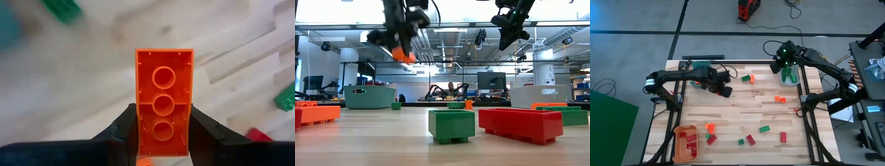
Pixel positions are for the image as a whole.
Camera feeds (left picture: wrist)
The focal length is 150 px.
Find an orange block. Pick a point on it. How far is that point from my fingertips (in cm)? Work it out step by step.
Where the fingertips would meet: pixel (162, 110), depth ≈ 11.0 cm
Orange block: pixel (164, 92), depth ≈ 8.7 cm
Ahead = object depth - fingertip depth = 8.7 - 11.0 = -2.3 cm
Right of the fingertips ≈ -0.1 cm
Down from the fingertips ≈ -1.4 cm
Straight-line distance = √(ahead² + right² + down²) = √((-2.3)² + (-0.1)² + (-1.4)²) = 2.7 cm
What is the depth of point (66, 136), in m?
0.255
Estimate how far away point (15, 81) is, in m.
0.216
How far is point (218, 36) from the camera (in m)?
0.259
